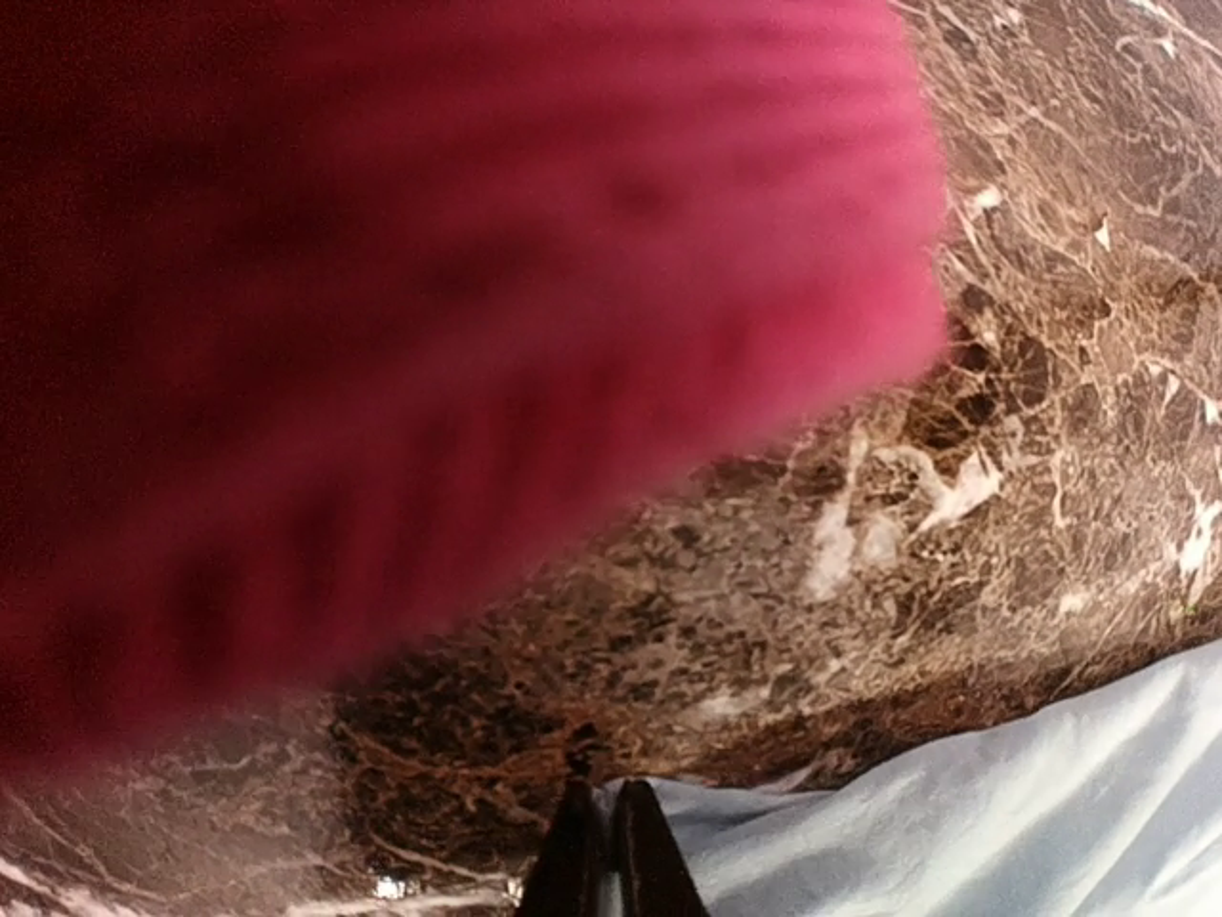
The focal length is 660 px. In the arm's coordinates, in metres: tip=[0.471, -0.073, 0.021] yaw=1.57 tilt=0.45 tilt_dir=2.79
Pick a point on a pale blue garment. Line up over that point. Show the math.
Pale blue garment: at (1079, 807)
Spot straight below the gripper: (606, 796)
Gap right in the picture ≈ 0.110 m
Gap up in the picture ≈ -0.027 m
Picture right, in the arm's axes = (cos(yaw), sin(yaw)) = (cos(1.57), sin(1.57)) = (0.001, 1.000)
Picture up, in the arm's axes = (-sin(yaw), cos(yaw)) = (-1.000, 0.001)
Move = gap right * picture right + gap up * picture up = 0.110 * (0.001, 1.000) + (-0.027) * (-1.000, 0.001) = (0.027, 0.110) m
Goal = tip + move = (0.471, -0.073) + (0.027, 0.110) = (0.498, 0.037) m
Length of the move = sqrt(0.027^2 + 0.110^2) = 0.113 m
Lined up before the move (within 0.02 m)? 0.113 >= 0.02, so no
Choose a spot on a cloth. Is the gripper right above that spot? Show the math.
Cloth: at (384, 287)
Spot straight below the gripper: (606, 796)
Gap right in the picture ≈ -0.031 m
Gap up in the picture ≈ 0.079 m
Picture right, in the arm's axes = (cos(yaw), sin(yaw)) = (cos(1.57), sin(1.57)) = (0.001, 1.000)
Picture up, in the arm's axes = (-sin(yaw), cos(yaw)) = (-1.000, 0.001)
Move = gap right * picture right + gap up * picture up = -0.031 * (0.001, 1.000) + 0.079 * (-1.000, 0.001) = (-0.079, -0.031) m
Goal = tip + move = (0.471, -0.073) + (-0.079, -0.031) = (0.392, -0.104) m
Length of the move = sqrt((-0.079)^2 + (-0.031)^2) = 0.085 m
Lined up (within 0.02 m)? 0.085 >= 0.02, so no
